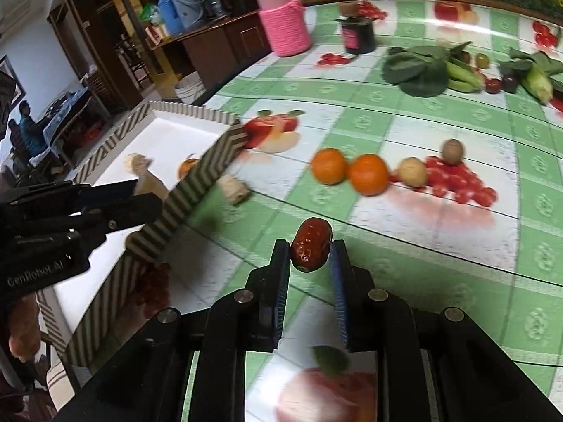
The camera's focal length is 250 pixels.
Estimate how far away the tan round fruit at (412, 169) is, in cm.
19.2
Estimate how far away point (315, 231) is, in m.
0.122
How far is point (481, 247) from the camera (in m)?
0.145
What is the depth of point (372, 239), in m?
0.173
